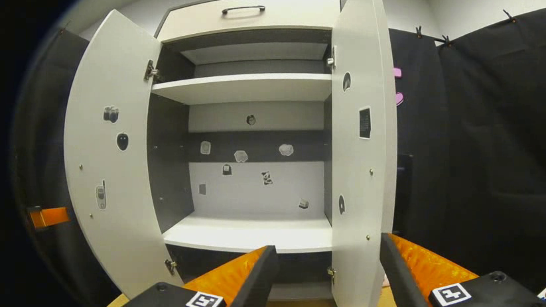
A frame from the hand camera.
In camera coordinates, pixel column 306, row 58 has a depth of 19cm.
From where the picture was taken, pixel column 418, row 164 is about 26cm away.
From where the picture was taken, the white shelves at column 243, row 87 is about 15cm away.
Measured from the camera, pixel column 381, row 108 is 6cm away.
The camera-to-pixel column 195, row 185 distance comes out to 21cm.
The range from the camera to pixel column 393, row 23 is 41cm.
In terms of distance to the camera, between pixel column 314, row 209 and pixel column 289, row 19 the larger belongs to pixel column 314, row 209.
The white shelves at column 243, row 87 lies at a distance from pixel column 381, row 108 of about 12cm.
